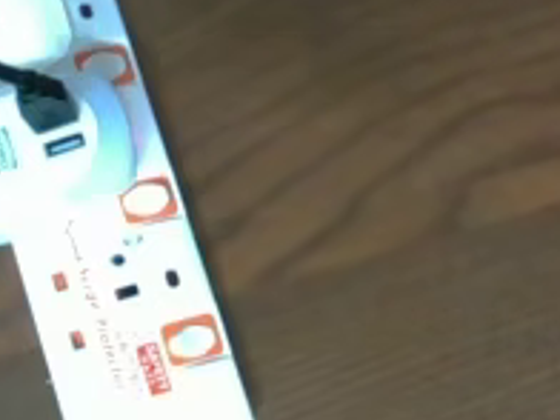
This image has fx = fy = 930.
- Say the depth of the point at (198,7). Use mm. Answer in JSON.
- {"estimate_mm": 390}
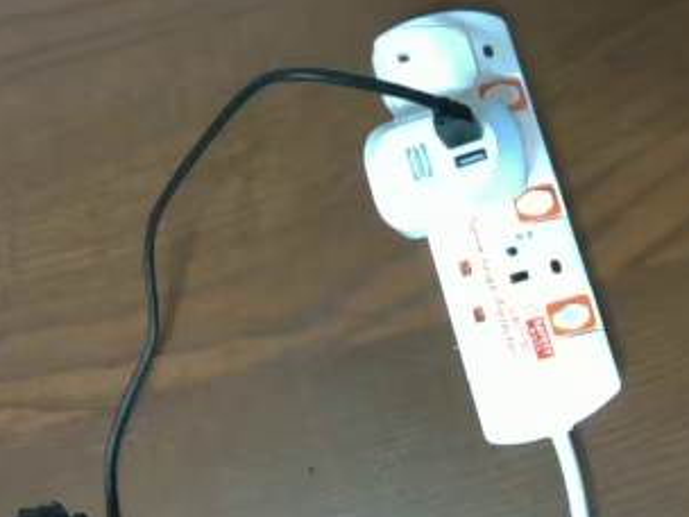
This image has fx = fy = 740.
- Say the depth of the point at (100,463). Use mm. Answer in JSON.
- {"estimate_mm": 392}
